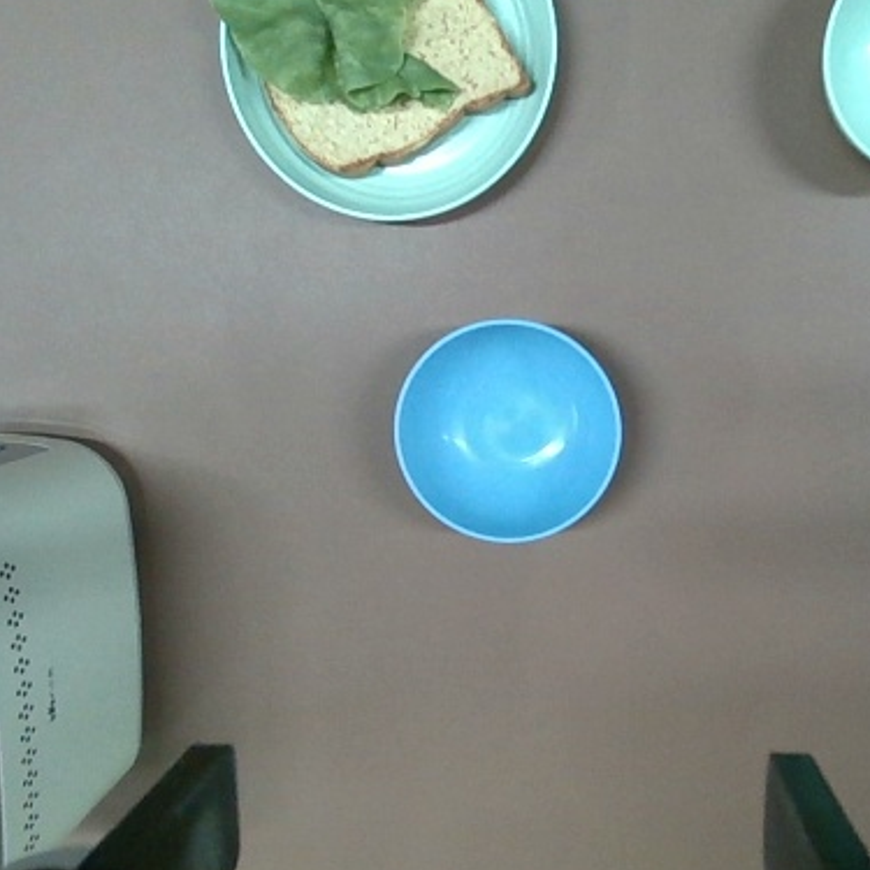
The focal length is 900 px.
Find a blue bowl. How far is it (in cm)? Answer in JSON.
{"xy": [509, 435], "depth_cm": 58.0}
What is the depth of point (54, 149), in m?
0.565
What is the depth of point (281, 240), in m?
0.572
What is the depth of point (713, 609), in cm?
60.6
